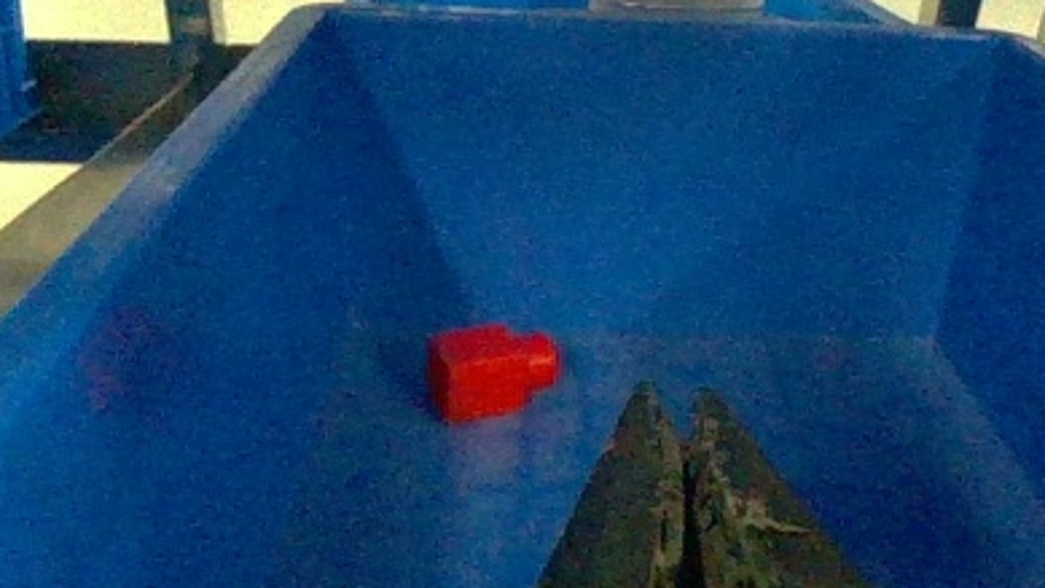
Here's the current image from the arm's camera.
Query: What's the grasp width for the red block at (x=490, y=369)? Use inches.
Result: about 1.7 inches
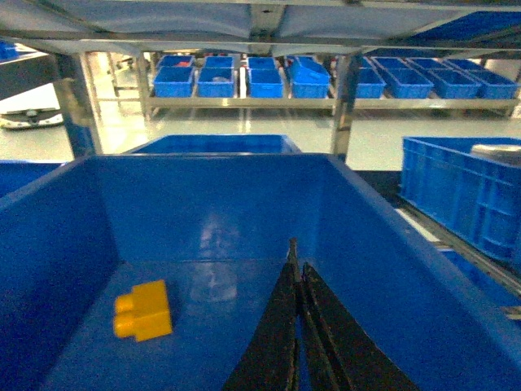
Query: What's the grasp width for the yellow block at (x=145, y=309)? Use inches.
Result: about 2.3 inches
